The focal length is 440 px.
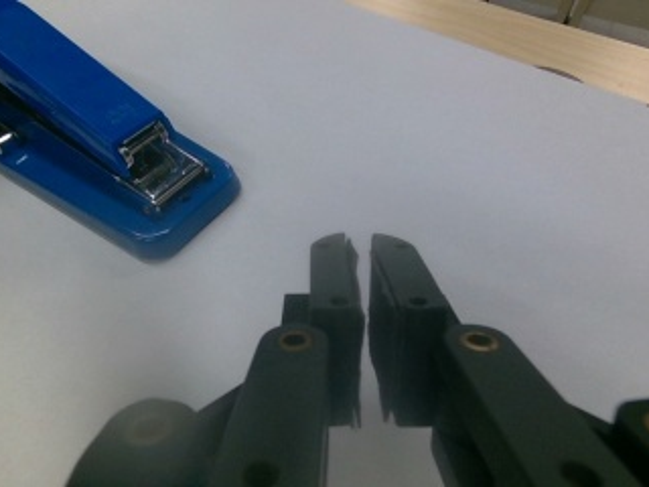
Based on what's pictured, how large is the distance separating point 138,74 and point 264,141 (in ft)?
0.284

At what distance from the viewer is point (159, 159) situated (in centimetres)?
15.9

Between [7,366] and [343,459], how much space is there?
105 millimetres

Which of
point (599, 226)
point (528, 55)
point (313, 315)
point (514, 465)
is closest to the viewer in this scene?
point (514, 465)

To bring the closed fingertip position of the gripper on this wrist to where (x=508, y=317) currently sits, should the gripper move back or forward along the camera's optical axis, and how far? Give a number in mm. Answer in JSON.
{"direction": "forward", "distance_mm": 32}

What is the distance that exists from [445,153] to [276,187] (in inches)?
2.95

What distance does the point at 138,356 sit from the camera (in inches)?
5.31

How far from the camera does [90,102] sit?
0.145 metres

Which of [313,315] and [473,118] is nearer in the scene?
[313,315]

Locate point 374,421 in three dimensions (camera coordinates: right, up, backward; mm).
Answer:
(14, -50, -124)

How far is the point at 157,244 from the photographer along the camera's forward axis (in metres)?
0.150

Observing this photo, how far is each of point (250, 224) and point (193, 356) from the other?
54 mm

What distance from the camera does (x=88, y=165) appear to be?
0.161 metres

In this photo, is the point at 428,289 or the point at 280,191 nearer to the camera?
the point at 428,289

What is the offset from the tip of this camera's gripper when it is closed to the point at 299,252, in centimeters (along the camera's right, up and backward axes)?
(-1.7, 0.5, -4.7)

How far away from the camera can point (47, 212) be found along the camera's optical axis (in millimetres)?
169

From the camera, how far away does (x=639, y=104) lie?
216 millimetres

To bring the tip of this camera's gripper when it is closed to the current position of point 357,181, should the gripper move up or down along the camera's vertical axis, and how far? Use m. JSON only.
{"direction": "up", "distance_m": 0.034}

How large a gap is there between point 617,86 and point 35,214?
309mm

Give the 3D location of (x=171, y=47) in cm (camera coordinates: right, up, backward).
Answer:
(-8.5, 10.8, -24.1)

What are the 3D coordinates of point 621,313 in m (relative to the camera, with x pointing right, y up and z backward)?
(0.098, -0.023, -0.146)

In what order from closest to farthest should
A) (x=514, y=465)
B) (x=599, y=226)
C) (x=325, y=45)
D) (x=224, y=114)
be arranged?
1. (x=514, y=465)
2. (x=599, y=226)
3. (x=224, y=114)
4. (x=325, y=45)

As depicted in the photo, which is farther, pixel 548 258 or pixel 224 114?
pixel 224 114

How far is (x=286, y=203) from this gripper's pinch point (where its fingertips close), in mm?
69

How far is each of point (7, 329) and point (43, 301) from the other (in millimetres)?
13

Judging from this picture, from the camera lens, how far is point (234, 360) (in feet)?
0.441

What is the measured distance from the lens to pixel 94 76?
0.149 m
